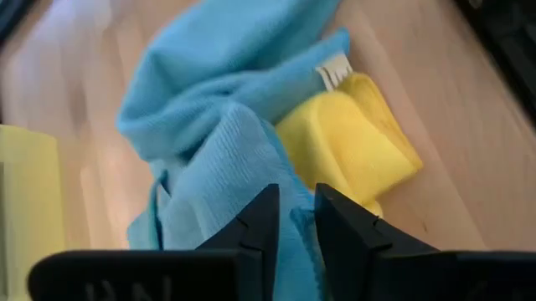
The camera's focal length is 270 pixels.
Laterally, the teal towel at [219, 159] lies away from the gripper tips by 36 mm to the left.
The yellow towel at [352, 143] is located 85 mm from the end effector's fingertips.
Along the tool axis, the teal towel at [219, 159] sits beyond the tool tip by 30 mm.
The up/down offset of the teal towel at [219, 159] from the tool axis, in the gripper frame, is 6 mm up.
